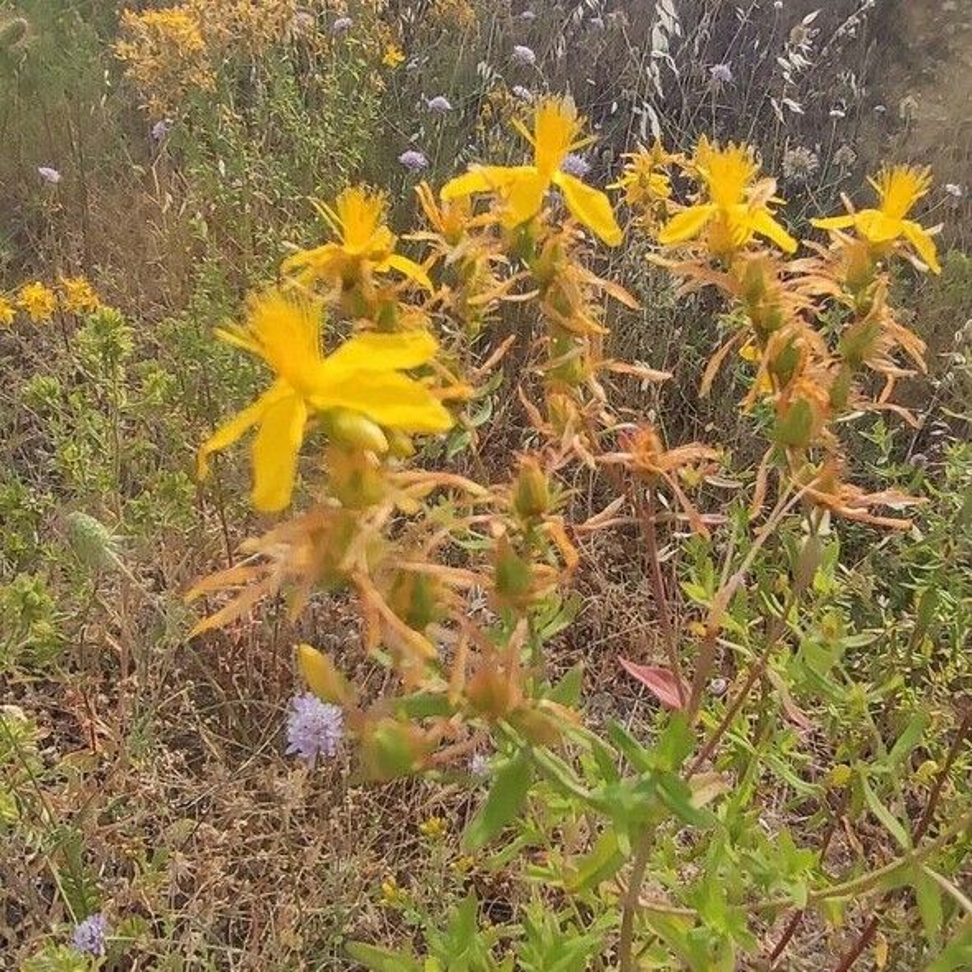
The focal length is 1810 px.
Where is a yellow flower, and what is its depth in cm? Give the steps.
Pixel: (318, 389)
Edge pixels: (200, 452), (437, 346)
Size in the image = √((437 - 200)² + (452 - 346)²) = 260 px
Actual size ≈ 2.8 cm
Distance from the camera = focal length × actual size / size in the image = 1810 × 2.8 / 260 = 19.5 cm
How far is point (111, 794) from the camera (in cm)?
37.8
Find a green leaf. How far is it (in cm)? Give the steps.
Pixel: (501, 801)
Edge pixels: (470, 849), (529, 755)
Size in the image = √((529 - 470)² + (849 - 755)²) = 111 px
Actual size ≈ 1.3 cm
Distance from the camera = focal length × actual size / size in the image = 1810 × 1.3 / 111 = 21.2 cm
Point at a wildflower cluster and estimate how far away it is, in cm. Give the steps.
Pixel: (799, 307)
Edge pixels: (704, 139), (908, 524)
Size in the image = √((908 - 704)² + (524 - 139)²) = 436 px
Actual size ≈ 6.2 cm
Distance from the camera = focal length × actual size / size in the image = 1810 × 6.2 / 436 = 25.7 cm
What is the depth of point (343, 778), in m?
0.38
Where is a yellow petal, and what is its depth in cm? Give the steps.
Pixel: (387, 401)
Edge pixels: (327, 387), (452, 417)
Size in the image = √((452 - 327)² + (417 - 387)²) = 129 px
Actual size ≈ 1.4 cm
Distance from the camera = focal length × actual size / size in the image = 1810 × 1.4 / 129 = 19.6 cm
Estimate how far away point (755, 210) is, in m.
0.26
